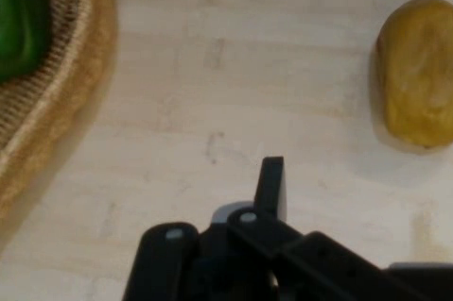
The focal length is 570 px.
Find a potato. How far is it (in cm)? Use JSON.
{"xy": [426, 71], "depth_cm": 33.8}
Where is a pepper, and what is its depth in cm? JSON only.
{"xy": [20, 26], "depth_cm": 38.9}
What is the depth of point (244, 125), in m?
0.40
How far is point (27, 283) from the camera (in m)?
0.38
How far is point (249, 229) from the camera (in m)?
0.12
